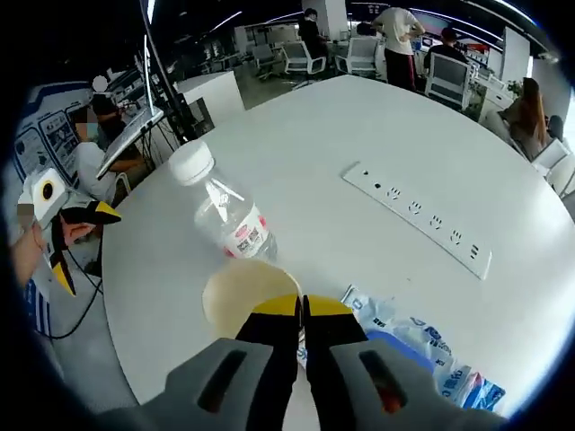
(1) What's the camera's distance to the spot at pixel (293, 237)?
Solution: 0.26 m.
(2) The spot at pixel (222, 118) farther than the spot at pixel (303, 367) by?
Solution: 1.57 m.
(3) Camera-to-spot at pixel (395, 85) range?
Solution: 1.69 m.
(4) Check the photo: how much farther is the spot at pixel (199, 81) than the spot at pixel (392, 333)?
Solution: 1.44 m.
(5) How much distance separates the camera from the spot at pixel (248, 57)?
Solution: 3.78 m.
